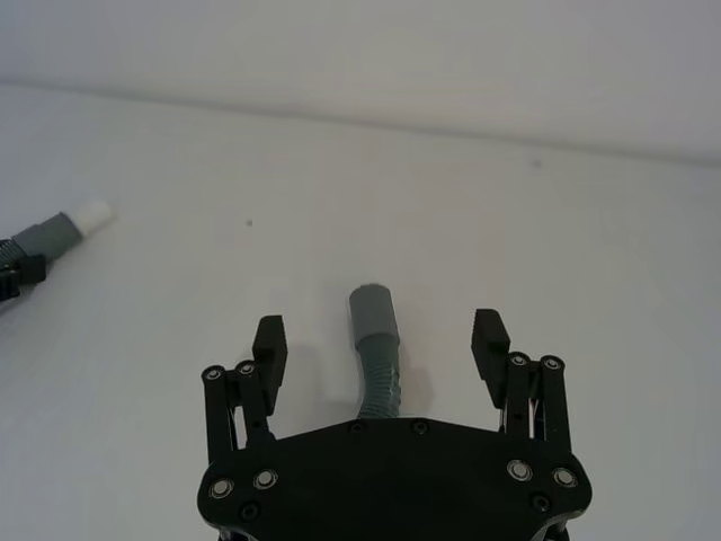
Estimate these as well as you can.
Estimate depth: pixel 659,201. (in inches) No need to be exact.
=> 16
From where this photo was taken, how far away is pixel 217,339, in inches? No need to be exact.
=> 11
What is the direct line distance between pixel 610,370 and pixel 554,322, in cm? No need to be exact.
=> 5
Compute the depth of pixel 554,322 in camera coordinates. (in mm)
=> 314
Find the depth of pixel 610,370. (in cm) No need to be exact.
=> 29
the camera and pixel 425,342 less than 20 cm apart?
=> No.
